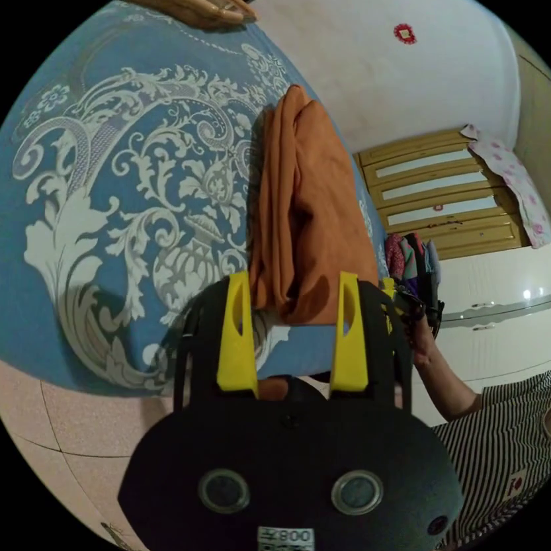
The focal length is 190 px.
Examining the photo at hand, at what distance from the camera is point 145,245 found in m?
0.142

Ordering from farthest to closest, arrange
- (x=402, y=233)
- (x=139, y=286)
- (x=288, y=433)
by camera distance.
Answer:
(x=402, y=233), (x=139, y=286), (x=288, y=433)

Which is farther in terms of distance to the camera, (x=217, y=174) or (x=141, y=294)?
(x=217, y=174)

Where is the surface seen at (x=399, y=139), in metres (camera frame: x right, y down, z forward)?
(1.986, -2.291, 2.138)

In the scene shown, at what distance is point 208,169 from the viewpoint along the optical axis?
0.670 ft

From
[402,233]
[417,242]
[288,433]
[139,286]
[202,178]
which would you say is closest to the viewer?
[288,433]

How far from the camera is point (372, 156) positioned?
8.044 feet

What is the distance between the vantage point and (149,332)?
133 mm

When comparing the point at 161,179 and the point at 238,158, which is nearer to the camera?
the point at 161,179

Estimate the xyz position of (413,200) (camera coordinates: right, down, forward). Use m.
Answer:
(1.819, -1.032, 1.937)

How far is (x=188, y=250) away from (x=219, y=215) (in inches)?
2.45

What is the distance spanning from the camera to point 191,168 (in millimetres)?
185

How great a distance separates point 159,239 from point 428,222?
8.601ft

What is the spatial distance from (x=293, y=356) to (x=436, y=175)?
9.917 feet

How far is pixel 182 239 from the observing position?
6.80 inches

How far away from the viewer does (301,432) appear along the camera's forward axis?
4.2cm

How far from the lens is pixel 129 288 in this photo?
127 mm

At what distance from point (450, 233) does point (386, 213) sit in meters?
0.891

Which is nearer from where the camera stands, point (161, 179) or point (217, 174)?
point (161, 179)

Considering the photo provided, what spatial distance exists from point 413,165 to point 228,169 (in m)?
3.094

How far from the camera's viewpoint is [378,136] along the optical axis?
7.321 ft

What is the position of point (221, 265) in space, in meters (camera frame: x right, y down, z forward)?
(-0.062, -0.011, 0.206)

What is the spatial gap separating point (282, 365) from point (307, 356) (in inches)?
2.86
